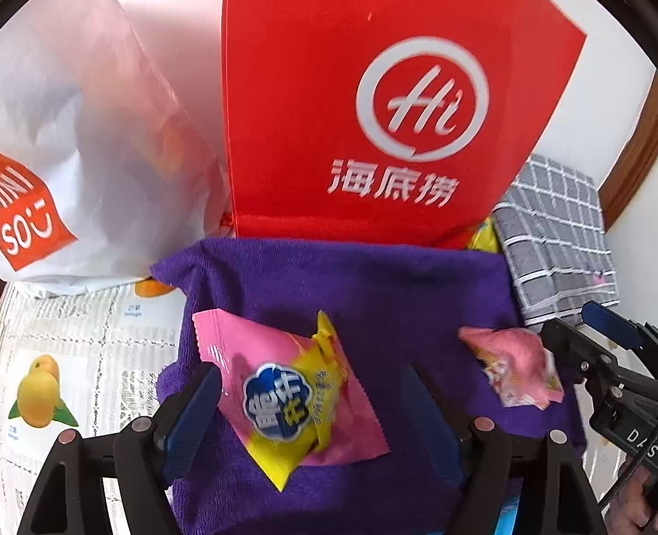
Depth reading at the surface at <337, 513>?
Depth: 126 millimeters.

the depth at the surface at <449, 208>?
Its depth is about 215 millimeters.

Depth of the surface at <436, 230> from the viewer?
236 millimeters or so.

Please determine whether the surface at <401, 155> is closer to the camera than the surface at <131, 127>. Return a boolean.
False

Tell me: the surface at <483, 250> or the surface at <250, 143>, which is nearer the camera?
That's the surface at <250, 143>.

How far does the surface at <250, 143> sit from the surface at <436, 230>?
It's about 167 millimeters.

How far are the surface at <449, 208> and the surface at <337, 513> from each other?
I'd say 236 millimeters.

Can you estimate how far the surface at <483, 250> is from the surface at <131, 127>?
About 317 millimeters, straight-line.

